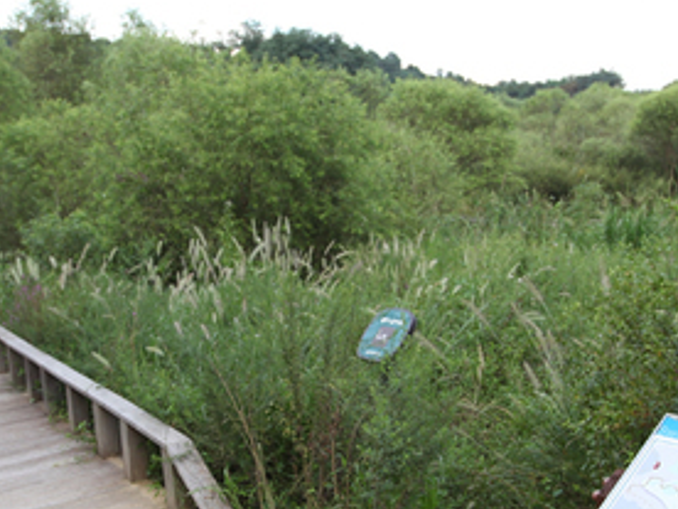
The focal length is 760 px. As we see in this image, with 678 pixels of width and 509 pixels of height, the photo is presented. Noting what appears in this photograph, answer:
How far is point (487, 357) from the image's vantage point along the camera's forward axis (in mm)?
5027

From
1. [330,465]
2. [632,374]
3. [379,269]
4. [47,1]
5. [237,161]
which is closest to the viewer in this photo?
[632,374]

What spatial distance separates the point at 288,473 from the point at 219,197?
6.13 m

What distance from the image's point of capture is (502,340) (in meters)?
5.42

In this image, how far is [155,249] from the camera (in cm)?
975

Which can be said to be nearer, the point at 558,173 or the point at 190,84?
the point at 190,84

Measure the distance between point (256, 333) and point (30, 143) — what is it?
13.8 m

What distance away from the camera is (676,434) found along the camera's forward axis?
2.34 meters

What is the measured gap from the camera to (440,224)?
40.5 feet

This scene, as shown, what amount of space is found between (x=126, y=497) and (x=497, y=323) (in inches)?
119

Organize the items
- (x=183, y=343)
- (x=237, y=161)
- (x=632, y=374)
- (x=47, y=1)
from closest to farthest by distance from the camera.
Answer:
1. (x=632, y=374)
2. (x=183, y=343)
3. (x=237, y=161)
4. (x=47, y=1)

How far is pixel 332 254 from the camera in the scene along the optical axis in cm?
1023

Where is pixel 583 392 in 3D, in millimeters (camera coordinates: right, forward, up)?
(954, 2956, -543)

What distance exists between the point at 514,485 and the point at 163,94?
10268 millimetres

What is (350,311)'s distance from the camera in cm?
481

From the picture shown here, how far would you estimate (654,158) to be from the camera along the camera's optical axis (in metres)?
31.8

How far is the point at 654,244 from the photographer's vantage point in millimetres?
5108

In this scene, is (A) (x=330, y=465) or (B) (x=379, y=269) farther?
(B) (x=379, y=269)

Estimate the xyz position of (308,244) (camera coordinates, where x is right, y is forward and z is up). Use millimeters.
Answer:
(-409, 10169, 92)

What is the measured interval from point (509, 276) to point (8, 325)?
16.2 ft

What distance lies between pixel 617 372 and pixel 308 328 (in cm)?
187

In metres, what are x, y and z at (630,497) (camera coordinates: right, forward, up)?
(0.87, 2.20, -0.72)

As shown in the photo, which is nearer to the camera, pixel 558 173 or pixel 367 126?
pixel 367 126
